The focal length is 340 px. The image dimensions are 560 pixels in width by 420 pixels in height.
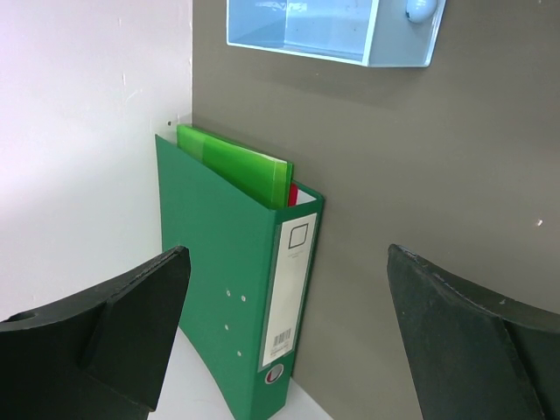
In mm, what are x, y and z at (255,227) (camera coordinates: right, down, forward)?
(-28, 16, 329)

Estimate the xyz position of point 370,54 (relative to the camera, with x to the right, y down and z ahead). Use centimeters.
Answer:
(5.2, -9.5, 20.6)

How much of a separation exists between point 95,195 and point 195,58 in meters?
0.247

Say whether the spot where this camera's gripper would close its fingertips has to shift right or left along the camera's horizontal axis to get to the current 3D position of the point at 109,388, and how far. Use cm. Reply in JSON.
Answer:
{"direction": "left", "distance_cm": 4.5}

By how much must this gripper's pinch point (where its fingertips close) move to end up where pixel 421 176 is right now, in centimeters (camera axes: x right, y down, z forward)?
(10.9, -4.7, 12.4)

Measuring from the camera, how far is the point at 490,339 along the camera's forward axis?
0.236 feet

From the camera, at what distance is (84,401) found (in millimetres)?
76

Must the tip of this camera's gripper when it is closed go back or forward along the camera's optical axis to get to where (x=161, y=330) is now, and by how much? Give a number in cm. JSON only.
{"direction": "back", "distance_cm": 3.1}

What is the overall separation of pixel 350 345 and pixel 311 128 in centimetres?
23.6

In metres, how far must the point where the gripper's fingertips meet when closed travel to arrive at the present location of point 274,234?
0.170

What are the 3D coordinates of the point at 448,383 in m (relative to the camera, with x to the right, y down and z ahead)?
(0.044, 0.047, 0.091)

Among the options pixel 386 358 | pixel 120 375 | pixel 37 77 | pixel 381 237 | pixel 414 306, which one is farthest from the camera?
pixel 37 77

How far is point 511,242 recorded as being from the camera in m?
0.233

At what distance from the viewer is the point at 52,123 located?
423 mm

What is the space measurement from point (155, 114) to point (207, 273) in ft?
0.817

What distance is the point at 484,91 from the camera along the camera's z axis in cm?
22.8

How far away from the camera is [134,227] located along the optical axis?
21.47 inches

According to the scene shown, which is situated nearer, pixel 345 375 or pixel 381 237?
pixel 381 237

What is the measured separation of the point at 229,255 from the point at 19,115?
0.982ft

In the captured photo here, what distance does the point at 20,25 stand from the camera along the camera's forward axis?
1.221ft

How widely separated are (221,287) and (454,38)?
13.34 inches

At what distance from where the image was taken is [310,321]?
41.4cm

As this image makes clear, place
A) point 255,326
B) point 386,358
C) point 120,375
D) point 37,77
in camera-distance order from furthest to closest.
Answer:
point 37,77 → point 255,326 → point 386,358 → point 120,375

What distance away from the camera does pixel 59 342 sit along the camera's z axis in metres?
0.067

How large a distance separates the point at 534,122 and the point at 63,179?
0.513 meters

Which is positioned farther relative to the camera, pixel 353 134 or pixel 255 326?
pixel 255 326

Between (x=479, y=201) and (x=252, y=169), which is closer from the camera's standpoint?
(x=479, y=201)
